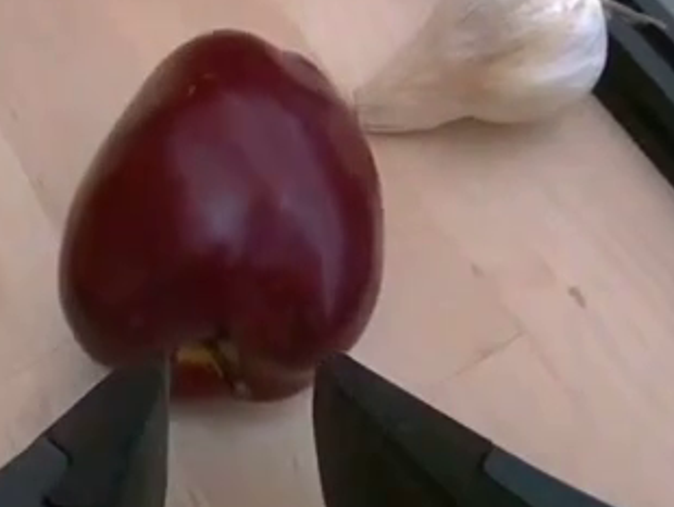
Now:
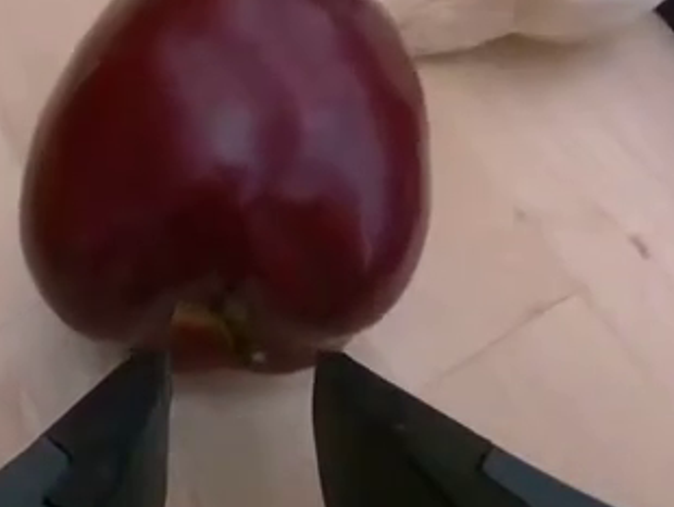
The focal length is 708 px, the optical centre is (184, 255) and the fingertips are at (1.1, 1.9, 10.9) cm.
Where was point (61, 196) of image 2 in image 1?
[92, 260]
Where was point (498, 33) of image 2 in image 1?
[454, 117]
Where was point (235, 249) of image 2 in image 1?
[226, 301]
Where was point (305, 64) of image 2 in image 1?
[283, 153]
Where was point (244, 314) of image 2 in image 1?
[235, 354]
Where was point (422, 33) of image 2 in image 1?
[391, 116]
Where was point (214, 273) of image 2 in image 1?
[208, 320]
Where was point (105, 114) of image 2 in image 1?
[128, 200]
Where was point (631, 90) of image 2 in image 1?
[568, 161]
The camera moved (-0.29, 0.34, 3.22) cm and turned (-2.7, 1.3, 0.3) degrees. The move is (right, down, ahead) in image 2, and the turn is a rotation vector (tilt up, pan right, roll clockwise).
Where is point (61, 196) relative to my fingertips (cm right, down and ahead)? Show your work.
Match in image 1: (92, 260)
Lens distortion: small
Corrected for the turn = (92, 260) rotated by (2.7, -1.3, -0.3) degrees = (75, 227)
Disparity in y = 227 − 196 = 31 px
Pixels from centre = 227 − 255 = -28 px
Depth = (focal length × move down − pixels from centre × move ahead) ÷ disparity = (708 × 0.34 − (-28) × 3.22) ÷ 31 = (240.72 − (-90.16)) ÷ 31 = 330.88 ÷ 31 = 10.7 cm
Right of the camera = (x − centre x) × depth ÷ focal length = (61 − 184) × 10.7 ÷ 708 = -1.9 cm
Down from the camera = (y − centre y) × depth ÷ focal length = (196 − 255) × 10.7 ÷ 708 = -0.9 cm
Offset = (right, down, depth) − fingertips = (-1.9, -0.9, 10.7) − (1.1, 1.9, 10.9) = (-3.0, -2.8, -0.2) cm
Would the fingertips close on that exact spot? no
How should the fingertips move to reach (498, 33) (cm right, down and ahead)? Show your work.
Match in image 1: (454, 117)
Lens distortion: small
Corrected for the turn = (454, 117) rotated by (2.7, -1.3, -0.3) degrees = (438, 82)
Disparity in x = 438 − 498 = -60 px
Pixels from centre = 438 − 184 = 254 px
Depth = (focal length × move right − pixels from centre × move ahead) ÷ disparity = (708 × (-0.29) − 254 × 3.22) ÷ (-60) = (-205.32 − 817.88) ÷ (-60) = -1023.2 ÷ (-60) = 17.1 cm
Right of the camera = (x − centre x) × depth ÷ focal length = (498 − 184) × 17.1 ÷ 708 = 7.6 cm
Down from the camera = (y − centre y) × depth ÷ focal length = (33 − 255) × 17.1 ÷ 708 = -5.4 cm
Offset = (right, down, depth) − fingertips = (7.6, -5.4, 17.1) − (1.1, 1.9, 10.9) = (6.5, -7.3, 6.2) cm
Would the fingertips close on that exact spot? no
